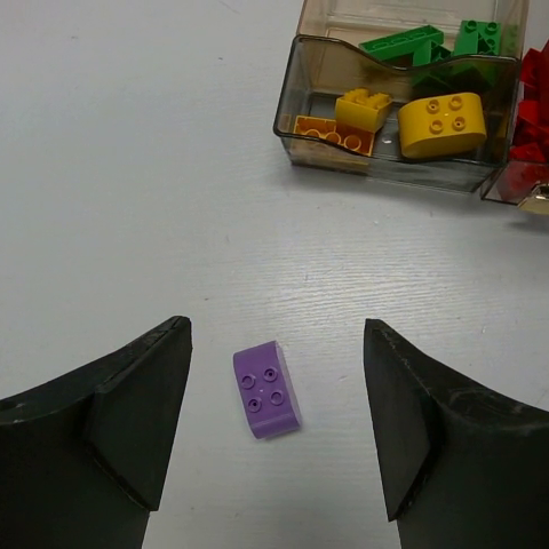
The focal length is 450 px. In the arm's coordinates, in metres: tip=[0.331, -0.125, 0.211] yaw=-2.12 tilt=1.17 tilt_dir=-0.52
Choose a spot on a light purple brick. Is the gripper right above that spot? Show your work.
Light purple brick: pixel (268, 389)
Spot straight below the gripper: (306, 374)
Gap right in the picture ≈ -0.023 m
Gap up in the picture ≈ -0.013 m
Picture right, in the arm's axes = (cos(yaw), sin(yaw)) = (cos(-2.12), sin(-2.12)) = (-0.522, -0.853)
Picture up, in the arm's axes = (-sin(yaw), cos(yaw)) = (0.853, -0.522)
Move = gap right · picture right + gap up · picture up = -0.023 · (-0.522, -0.853) + (-0.013) · (0.853, -0.522) = (0.001, 0.026) m
Goal = tip + move = (0.331, -0.125) + (0.001, 0.026) = (0.332, -0.099) m
Length of the move = √(0.001² + 0.026²) = 0.026 m
Lined up (within 0.02 m)? 0.026 ≥ 0.02, so no
